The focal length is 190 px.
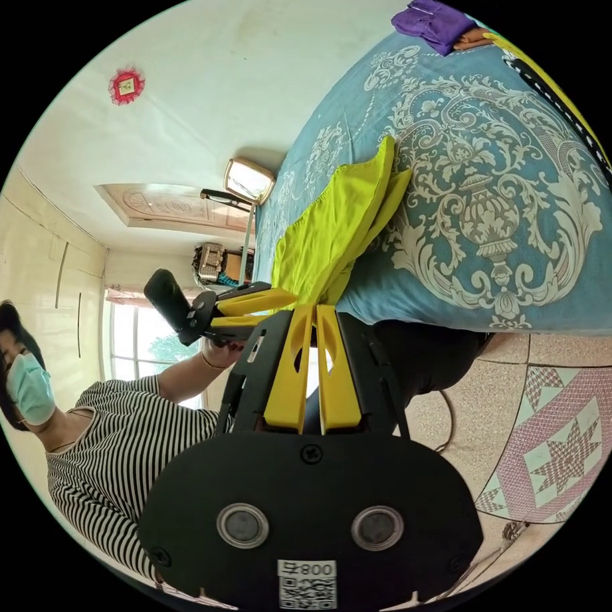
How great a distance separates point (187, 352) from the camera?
3.832m

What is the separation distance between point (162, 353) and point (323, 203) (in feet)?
16.173

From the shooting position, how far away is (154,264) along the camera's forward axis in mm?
3310

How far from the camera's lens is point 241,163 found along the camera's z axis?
121.8cm

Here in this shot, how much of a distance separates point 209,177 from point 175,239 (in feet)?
6.645

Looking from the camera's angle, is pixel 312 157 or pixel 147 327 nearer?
pixel 312 157

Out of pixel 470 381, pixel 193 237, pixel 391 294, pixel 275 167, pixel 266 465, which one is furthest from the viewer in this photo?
pixel 193 237

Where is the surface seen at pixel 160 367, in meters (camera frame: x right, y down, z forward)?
(-3.597, 1.472, 3.612)

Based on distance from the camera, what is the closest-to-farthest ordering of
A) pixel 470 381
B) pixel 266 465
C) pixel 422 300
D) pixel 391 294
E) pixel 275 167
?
pixel 266 465 → pixel 422 300 → pixel 391 294 → pixel 470 381 → pixel 275 167

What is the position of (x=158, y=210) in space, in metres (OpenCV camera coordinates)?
(-2.220, -1.424, 2.061)

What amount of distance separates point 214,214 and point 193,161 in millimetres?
1220

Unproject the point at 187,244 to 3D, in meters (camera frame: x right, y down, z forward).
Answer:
(-2.323, -1.199, 3.121)

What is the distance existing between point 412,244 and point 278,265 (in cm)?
66.2

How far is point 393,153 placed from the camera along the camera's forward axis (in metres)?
0.293

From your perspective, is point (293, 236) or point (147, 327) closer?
point (293, 236)

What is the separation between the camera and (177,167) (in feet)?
4.015

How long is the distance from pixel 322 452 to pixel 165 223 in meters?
3.636

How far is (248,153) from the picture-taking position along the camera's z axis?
1178 mm

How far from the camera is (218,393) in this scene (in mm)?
3741

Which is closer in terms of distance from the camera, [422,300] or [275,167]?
[422,300]

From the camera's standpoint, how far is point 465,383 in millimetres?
602

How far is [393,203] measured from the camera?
27.8 cm

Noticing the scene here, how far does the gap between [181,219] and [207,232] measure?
1.668 ft
